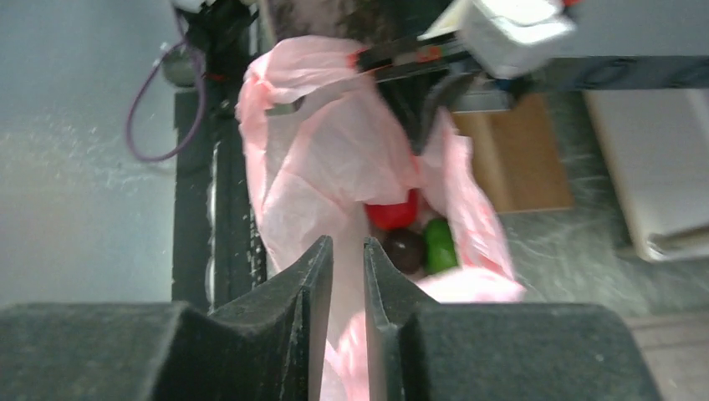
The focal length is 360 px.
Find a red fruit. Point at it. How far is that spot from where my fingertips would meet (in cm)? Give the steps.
Where the fingertips would meet: at (347, 244), depth: about 14.9 cm
Red fruit: at (392, 216), depth: about 47.1 cm
Forward = object depth - fingertip depth = 47.1 - 14.9 = 32.2 cm
Right of the fingertips: about 4.7 cm
Down from the fingertips: about 0.5 cm
Distance = sqrt(forward^2 + right^2 + down^2) = sqrt(32.2^2 + 4.7^2 + 0.5^2) = 32.5 cm
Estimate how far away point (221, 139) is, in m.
0.550
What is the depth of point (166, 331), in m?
0.032
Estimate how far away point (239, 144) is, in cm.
55.1
